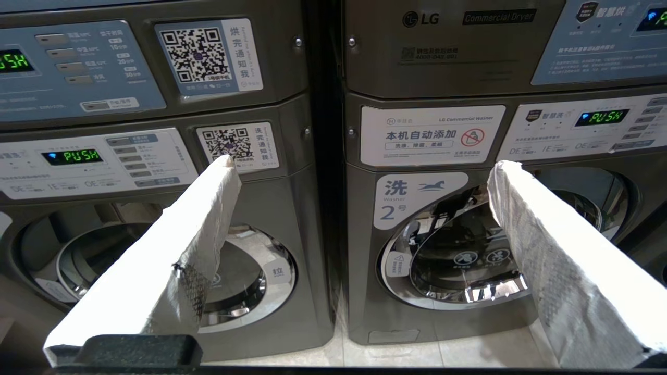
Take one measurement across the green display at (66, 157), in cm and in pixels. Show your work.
Real span ≈ 7.3 cm
Opposite edges: (46, 159), (99, 154)
Span in the image = sqrt((99 - 46)^2 + (159 - 154)^2) = 53 px
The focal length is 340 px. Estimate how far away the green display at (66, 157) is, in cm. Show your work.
Depth = focal length * real span / span in the image = 340 * 7.3 / 53 = 46.8 cm
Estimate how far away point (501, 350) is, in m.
1.171
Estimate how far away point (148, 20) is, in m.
0.343
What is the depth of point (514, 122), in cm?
47.5
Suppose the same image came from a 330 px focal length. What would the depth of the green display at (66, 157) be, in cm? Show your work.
Depth = focal length * real span / span in the image = 330 * 7.3 / 53 = 45.5 cm
